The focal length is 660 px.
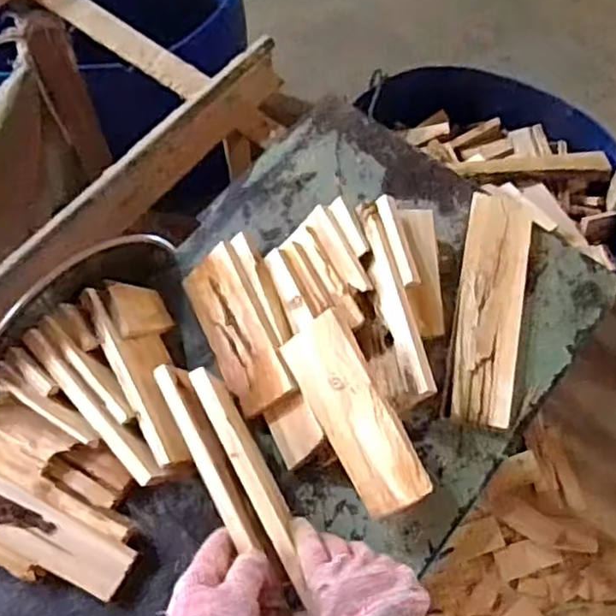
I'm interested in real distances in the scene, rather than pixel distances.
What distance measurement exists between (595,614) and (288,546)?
1.002 metres

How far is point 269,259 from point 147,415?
198 mm

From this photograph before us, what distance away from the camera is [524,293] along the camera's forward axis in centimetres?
71.4

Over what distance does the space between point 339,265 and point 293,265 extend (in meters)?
0.046

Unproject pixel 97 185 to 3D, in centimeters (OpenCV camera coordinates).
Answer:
(-24.5, -13.5, 84.0)

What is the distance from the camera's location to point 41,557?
1.860ft

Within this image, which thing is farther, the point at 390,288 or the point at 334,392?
the point at 390,288

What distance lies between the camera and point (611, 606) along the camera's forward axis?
1215mm

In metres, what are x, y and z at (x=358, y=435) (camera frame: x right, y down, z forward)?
(0.047, 0.116, 0.574)

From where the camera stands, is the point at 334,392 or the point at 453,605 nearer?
the point at 334,392

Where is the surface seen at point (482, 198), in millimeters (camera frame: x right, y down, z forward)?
(200, -117, 765)

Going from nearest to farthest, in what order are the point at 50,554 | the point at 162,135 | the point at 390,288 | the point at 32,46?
the point at 50,554 → the point at 390,288 → the point at 162,135 → the point at 32,46

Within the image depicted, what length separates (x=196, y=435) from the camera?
57.9cm

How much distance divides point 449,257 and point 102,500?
432 mm

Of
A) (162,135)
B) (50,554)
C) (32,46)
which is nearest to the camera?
(50,554)

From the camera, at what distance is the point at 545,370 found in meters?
0.669

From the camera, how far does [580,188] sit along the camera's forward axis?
1259mm

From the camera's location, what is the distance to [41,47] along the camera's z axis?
3.965ft

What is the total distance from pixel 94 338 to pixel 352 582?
0.327 metres

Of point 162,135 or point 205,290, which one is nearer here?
point 205,290

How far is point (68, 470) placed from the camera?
0.605 metres

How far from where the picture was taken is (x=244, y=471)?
557mm

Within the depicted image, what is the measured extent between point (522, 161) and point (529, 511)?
703mm
